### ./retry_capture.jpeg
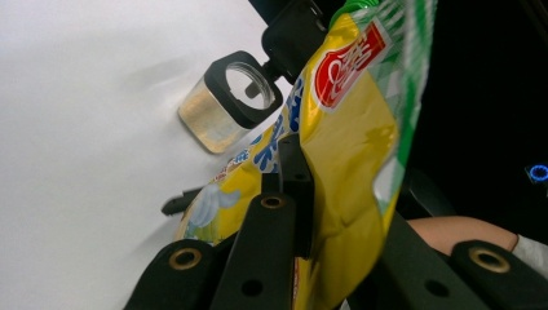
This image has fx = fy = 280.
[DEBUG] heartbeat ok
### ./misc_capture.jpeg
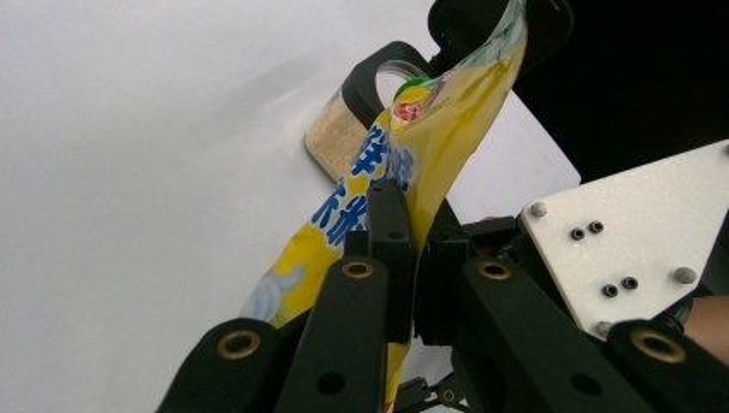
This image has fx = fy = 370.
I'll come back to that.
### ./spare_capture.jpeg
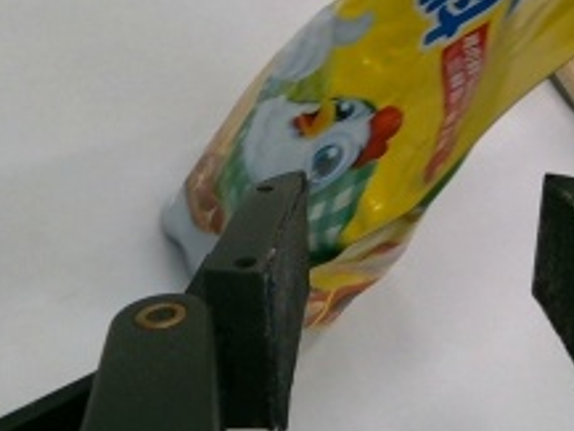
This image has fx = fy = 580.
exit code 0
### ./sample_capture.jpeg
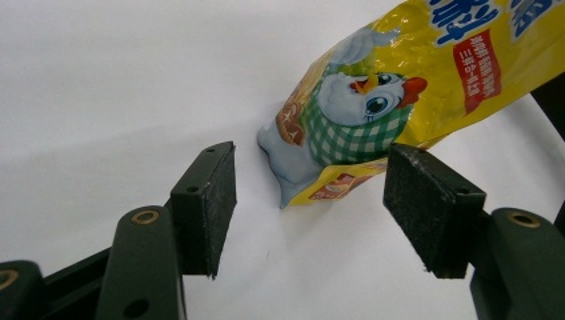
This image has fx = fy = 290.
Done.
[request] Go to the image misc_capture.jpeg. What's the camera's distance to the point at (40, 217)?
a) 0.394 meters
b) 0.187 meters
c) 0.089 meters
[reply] b
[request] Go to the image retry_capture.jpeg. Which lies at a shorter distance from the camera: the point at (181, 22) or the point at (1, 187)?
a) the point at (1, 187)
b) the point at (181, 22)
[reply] a
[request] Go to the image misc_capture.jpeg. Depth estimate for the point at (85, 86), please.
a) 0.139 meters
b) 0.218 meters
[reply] b
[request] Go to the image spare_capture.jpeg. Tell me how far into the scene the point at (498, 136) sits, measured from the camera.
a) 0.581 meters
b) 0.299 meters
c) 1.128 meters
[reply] b
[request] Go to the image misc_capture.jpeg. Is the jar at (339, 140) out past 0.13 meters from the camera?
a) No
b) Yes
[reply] b
